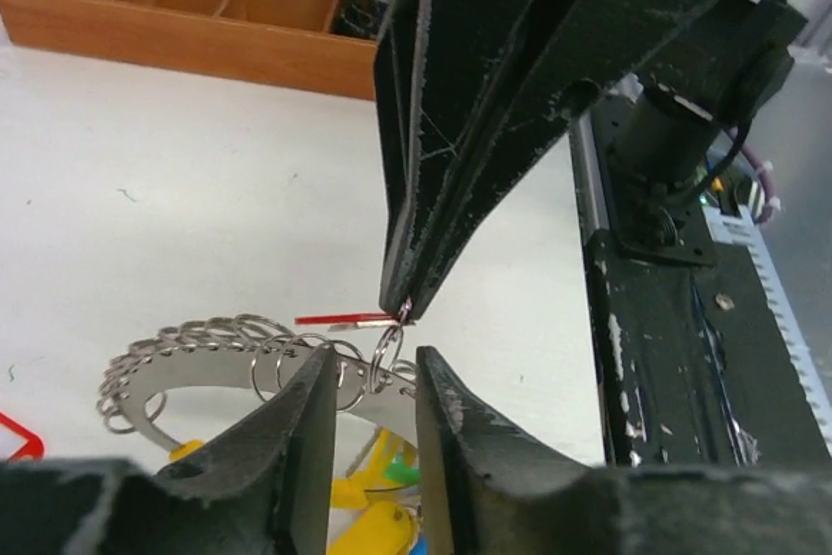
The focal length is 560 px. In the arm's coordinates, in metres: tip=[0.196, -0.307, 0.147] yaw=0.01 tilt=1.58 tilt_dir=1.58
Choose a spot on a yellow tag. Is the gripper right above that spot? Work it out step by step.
Yellow tag: pixel (382, 535)
Going straight down, the gripper lands at: (354, 516)
Gap right in the picture ≈ 0.013 m
Gap up in the picture ≈ -0.009 m
Picture right, in the arm's axes = (cos(yaw), sin(yaw)) = (cos(0.01), sin(0.01)) = (1.000, 0.010)
Picture up, in the arm's axes = (-sin(yaw), cos(yaw)) = (-0.010, 1.000)
Move = gap right × picture right + gap up × picture up = 0.013 × (1.000, 0.010) + (-0.009) × (-0.010, 1.000) = (0.013, -0.009) m
Goal = tip + move = (0.196, -0.307) + (0.013, -0.009) = (0.209, -0.316) m
Distance to move = √(0.013² + (-0.009)²) = 0.016 m
Lined up (within 0.02 m)? 0.016 < 0.02, so yes
